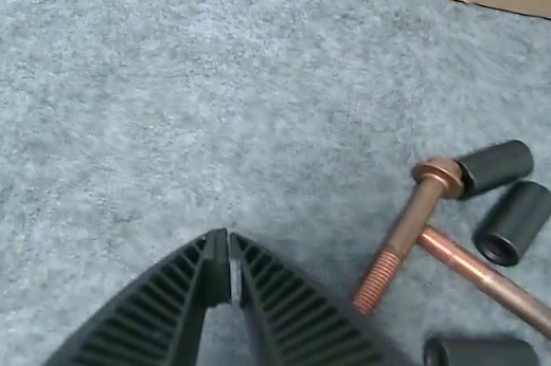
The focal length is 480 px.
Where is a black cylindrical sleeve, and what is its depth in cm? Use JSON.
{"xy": [513, 221], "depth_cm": 18.7}
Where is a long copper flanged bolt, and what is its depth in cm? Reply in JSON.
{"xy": [398, 241], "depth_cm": 18.1}
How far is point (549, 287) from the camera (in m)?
0.194
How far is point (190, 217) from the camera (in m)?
0.182
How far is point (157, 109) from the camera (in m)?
0.200
